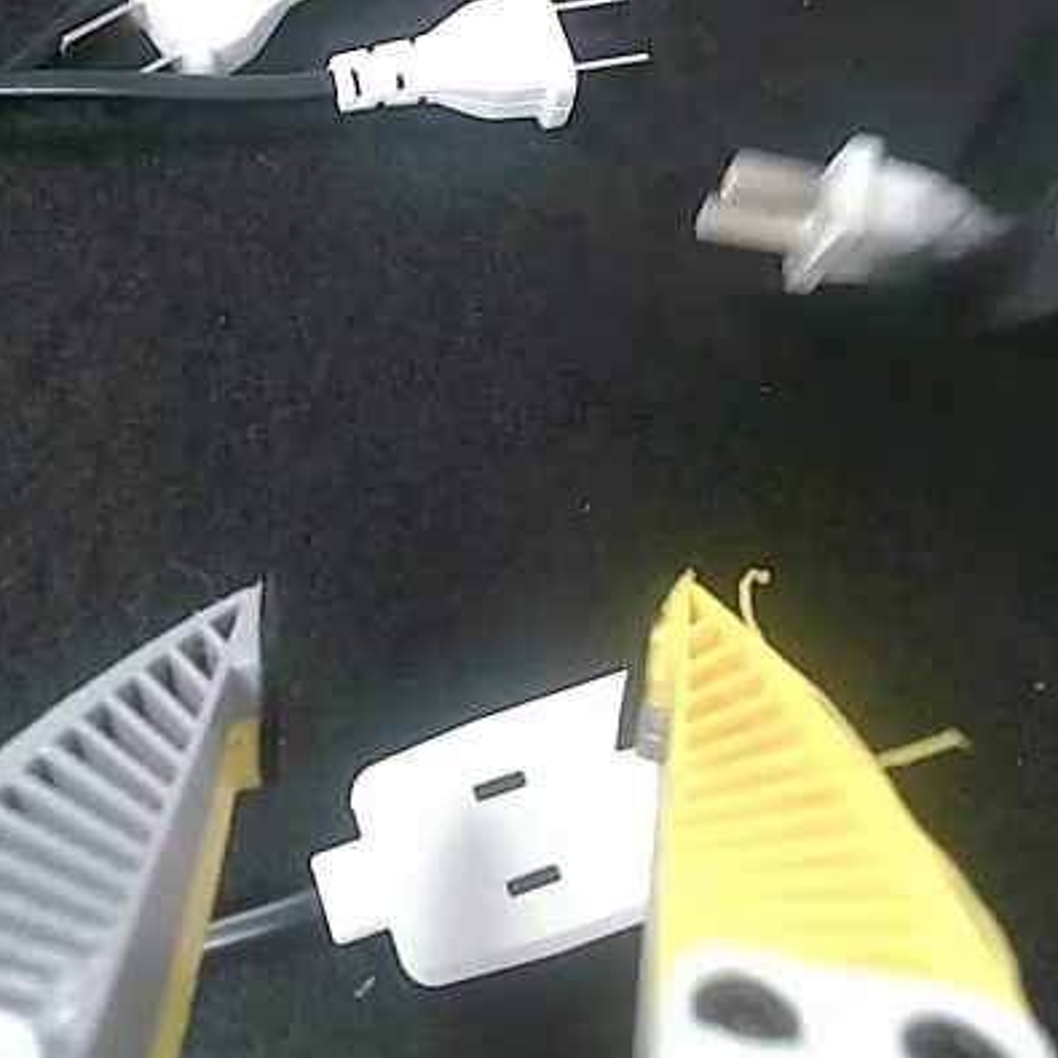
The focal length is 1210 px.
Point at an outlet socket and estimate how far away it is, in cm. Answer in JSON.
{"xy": [486, 855], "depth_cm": 14.7}
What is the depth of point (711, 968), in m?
0.072
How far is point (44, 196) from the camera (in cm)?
19.5
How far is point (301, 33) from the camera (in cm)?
20.9
